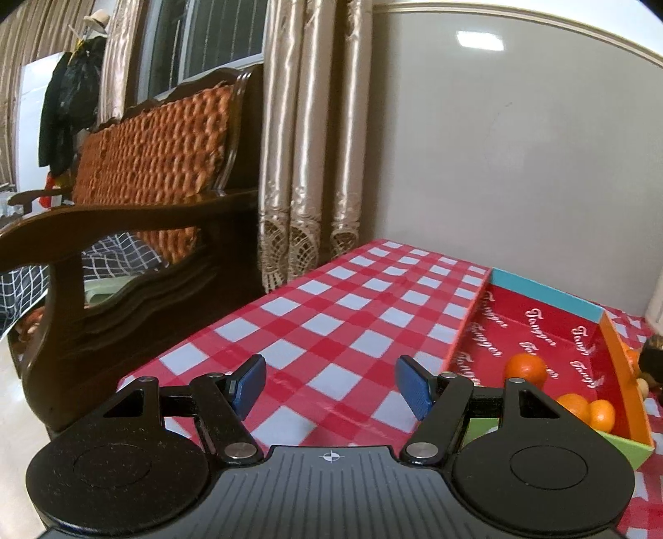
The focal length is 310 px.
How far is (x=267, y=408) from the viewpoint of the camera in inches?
7.96

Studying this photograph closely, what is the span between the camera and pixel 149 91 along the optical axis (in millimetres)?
1273

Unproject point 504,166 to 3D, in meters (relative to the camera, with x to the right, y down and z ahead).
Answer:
(0.328, -0.225, 0.489)

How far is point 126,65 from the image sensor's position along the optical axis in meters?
1.073

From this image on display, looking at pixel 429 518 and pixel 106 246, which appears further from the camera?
pixel 106 246

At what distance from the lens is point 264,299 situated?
349 millimetres

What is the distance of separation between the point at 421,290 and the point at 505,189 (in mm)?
299

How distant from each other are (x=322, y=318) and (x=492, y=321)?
0.204m

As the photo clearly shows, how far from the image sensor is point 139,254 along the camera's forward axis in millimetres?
717

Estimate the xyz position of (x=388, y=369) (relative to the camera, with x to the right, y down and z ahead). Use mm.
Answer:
(49, 71, 252)

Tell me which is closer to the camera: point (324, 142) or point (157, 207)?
point (157, 207)

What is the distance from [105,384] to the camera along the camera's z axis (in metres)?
0.445

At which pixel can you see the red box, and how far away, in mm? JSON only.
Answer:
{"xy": [539, 331], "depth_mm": 315}

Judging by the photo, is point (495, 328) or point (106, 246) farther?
point (106, 246)

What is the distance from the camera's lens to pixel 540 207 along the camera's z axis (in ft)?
1.547

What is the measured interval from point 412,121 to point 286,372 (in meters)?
0.553

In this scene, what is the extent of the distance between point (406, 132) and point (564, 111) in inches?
13.25

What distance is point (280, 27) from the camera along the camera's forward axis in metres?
0.482
